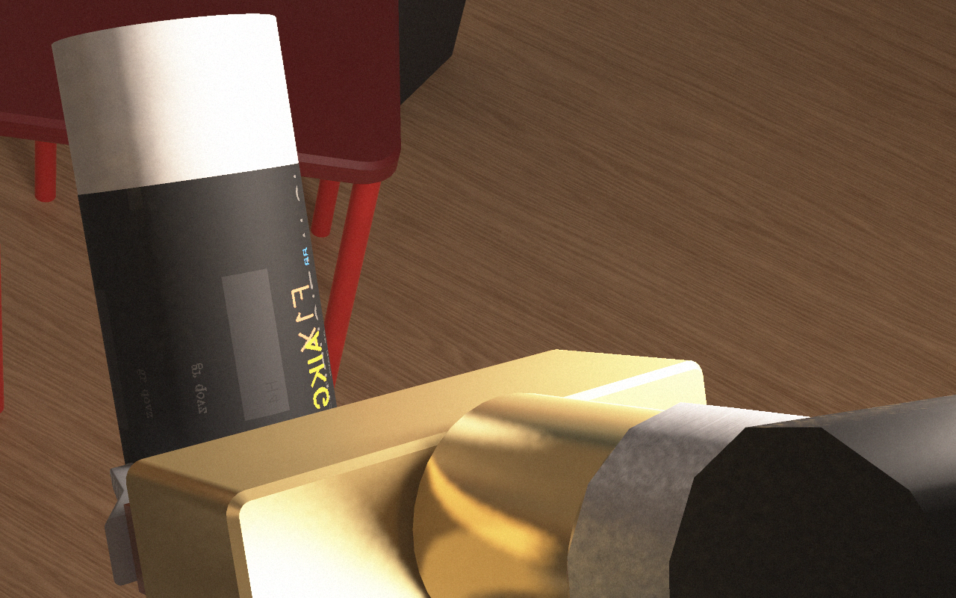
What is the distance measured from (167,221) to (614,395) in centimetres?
12.7

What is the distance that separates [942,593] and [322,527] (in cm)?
13.8

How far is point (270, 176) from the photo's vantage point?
0.366 meters

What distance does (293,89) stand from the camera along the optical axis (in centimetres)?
145.7

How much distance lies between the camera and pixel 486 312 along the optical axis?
1952mm

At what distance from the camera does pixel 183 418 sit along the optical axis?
1.187 ft

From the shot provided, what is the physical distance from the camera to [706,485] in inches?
7.46

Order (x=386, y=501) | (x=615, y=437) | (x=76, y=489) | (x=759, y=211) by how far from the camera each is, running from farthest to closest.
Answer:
(x=759, y=211) → (x=76, y=489) → (x=386, y=501) → (x=615, y=437)

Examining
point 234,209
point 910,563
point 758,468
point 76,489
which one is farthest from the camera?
point 76,489

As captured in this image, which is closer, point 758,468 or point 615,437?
point 758,468

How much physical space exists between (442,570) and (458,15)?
2.092 meters

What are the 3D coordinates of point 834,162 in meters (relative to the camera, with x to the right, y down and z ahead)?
(0.612, -0.234, 2.396)

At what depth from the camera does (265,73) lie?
367 millimetres

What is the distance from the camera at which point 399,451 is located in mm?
272

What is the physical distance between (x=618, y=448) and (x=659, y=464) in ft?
0.038

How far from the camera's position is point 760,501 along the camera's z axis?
0.583ft

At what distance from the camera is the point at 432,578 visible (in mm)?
267

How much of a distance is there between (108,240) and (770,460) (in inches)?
9.12

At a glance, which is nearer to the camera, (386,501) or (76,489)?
(386,501)

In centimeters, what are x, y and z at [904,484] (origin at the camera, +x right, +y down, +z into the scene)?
(4.7, 2.0, 15.2)

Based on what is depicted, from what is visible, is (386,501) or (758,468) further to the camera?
(386,501)

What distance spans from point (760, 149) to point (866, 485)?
227.7 cm

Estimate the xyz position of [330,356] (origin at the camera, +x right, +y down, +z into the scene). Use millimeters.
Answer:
(-169, 66, 1602)
